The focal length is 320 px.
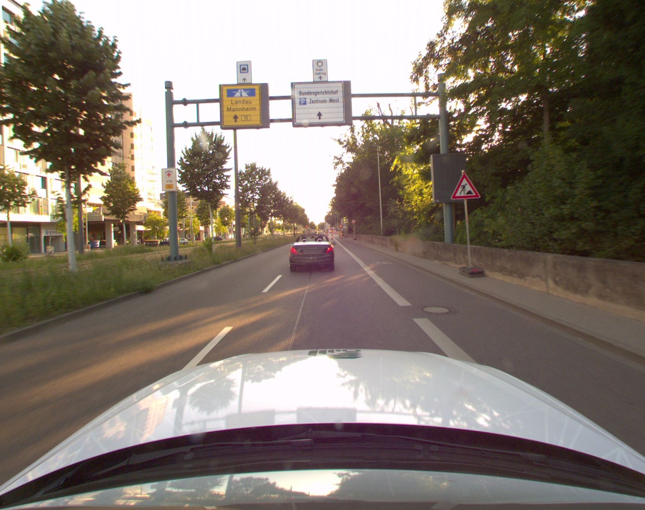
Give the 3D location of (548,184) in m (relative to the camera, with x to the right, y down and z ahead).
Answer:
(5.28, -1.63, 7.34)

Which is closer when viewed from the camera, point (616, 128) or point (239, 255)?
point (616, 128)

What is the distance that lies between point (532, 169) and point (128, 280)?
33.9ft

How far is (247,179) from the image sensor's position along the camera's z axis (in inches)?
1057

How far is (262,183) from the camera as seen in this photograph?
1088 inches

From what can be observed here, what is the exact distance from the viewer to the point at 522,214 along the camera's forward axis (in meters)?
8.74

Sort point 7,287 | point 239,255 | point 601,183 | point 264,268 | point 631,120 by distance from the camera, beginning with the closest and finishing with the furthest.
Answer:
point 631,120
point 7,287
point 601,183
point 264,268
point 239,255

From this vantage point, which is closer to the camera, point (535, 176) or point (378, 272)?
point (535, 176)

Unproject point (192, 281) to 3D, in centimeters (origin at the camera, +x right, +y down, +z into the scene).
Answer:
(-410, 80, 1046)

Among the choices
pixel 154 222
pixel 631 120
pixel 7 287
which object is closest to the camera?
pixel 631 120

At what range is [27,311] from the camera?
5.56 m

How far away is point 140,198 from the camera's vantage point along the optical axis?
28196 millimetres

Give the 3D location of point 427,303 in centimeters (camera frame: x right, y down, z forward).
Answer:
(212, 96, 661)

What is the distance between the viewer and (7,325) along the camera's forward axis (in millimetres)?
5329

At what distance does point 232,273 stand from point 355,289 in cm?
562

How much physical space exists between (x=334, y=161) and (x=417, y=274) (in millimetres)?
29342

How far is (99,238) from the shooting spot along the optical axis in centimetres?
6351

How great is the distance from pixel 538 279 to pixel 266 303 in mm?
5789

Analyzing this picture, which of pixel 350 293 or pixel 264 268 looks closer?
pixel 350 293

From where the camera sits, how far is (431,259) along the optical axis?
44.1 feet

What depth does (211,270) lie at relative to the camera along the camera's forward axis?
515 inches

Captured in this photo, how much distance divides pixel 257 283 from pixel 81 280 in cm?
415

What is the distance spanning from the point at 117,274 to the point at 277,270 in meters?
5.74
